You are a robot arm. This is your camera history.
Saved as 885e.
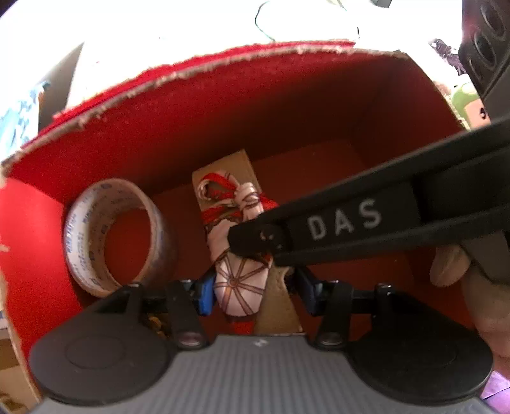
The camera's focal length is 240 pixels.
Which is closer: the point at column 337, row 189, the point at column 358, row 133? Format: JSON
{"result": "point at column 337, row 189"}

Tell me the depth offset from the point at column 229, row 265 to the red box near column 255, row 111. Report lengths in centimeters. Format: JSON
{"result_cm": 4.3}

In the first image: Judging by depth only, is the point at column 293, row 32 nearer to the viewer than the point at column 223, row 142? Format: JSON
{"result": false}

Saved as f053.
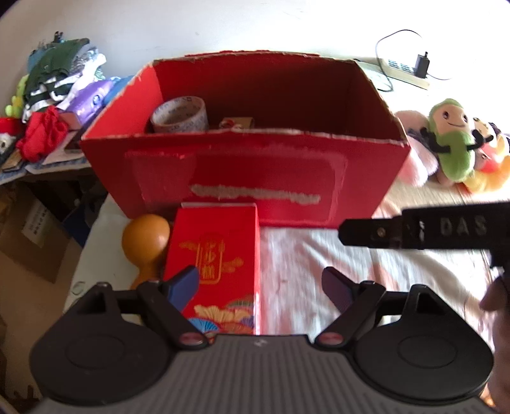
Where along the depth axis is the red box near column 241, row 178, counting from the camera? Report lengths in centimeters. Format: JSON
{"result_cm": 18.5}

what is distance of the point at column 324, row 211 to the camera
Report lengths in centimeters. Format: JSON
{"result_cm": 21.2}

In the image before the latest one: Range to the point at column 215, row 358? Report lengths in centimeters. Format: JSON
{"result_cm": 5.5}

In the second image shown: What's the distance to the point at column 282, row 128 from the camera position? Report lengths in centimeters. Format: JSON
{"result_cm": 34.5}

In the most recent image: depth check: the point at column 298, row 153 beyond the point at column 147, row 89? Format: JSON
{"result": false}

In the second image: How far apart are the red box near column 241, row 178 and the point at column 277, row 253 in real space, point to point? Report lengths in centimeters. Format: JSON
{"result_cm": 8.9}

